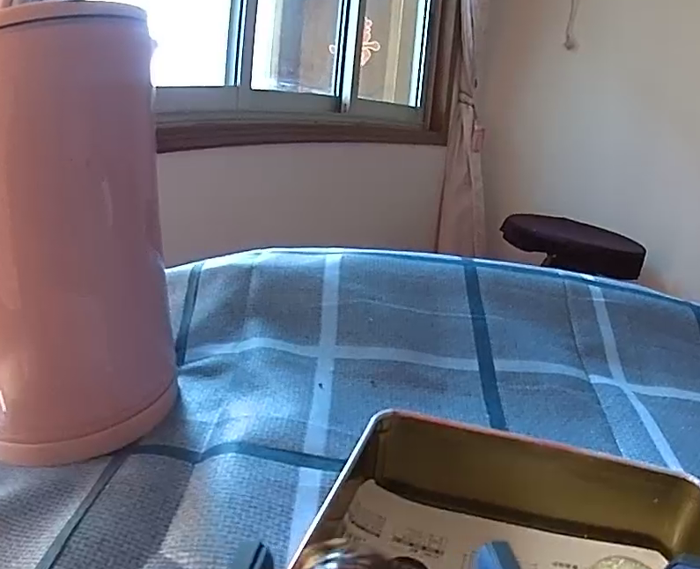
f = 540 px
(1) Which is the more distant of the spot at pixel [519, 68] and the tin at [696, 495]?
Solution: The spot at pixel [519, 68].
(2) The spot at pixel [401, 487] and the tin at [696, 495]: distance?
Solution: 13.5cm.
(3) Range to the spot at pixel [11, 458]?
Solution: 23.3cm.
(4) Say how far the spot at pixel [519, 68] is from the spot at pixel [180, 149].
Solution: 185.8cm.
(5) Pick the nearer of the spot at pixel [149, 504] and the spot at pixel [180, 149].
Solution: The spot at pixel [149, 504].
